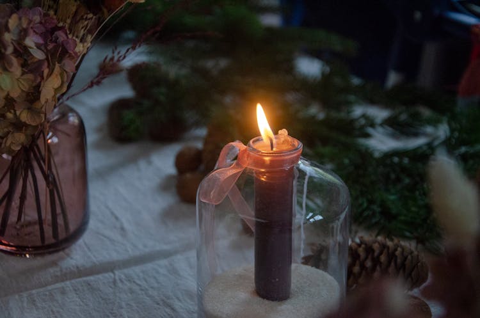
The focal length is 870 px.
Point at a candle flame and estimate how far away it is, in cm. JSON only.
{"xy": [265, 127], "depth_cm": 54.1}
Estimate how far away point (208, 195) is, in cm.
56.4
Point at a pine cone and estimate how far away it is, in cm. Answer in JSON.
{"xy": [384, 262], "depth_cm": 59.3}
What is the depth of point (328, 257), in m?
0.602
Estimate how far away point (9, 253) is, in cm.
66.5
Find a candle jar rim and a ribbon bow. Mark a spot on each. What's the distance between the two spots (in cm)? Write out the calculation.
Candle jar rim: pixel (276, 152), depth ~ 53.0 cm
Ribbon bow: pixel (228, 181), depth ~ 56.0 cm
Offset in the image plane ~ 3.5 cm
Depth offset = 56.0 - 53.0 = 3.0 cm
Distance = sqrt(offset in the image plane**2 + depth offset**2) = sqrt(3.5**2 + 3.0**2) = 4.6 cm
